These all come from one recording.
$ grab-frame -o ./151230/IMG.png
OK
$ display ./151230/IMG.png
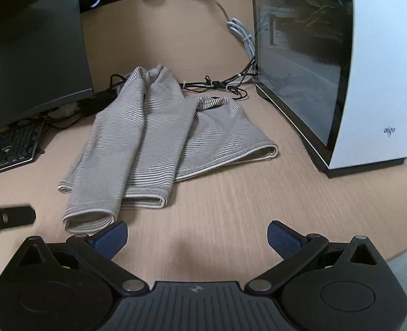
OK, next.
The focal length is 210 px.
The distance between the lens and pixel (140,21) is 454 millimetres.
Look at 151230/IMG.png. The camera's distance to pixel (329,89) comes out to 224 millimetres.
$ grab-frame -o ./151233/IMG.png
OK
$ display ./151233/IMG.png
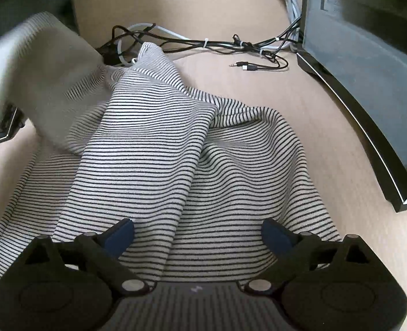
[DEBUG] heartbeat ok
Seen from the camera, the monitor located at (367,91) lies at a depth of 187 millimetres.
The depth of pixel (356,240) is 73 millimetres.
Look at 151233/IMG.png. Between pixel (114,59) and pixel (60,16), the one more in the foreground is pixel (60,16).
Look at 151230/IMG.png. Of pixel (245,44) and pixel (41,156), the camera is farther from pixel (245,44).
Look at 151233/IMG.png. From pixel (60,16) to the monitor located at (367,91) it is 403 millimetres.
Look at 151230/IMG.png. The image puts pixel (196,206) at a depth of 258 millimetres.
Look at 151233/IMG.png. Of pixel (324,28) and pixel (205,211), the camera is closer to pixel (205,211).
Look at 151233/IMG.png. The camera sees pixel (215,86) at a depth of 313 millimetres.
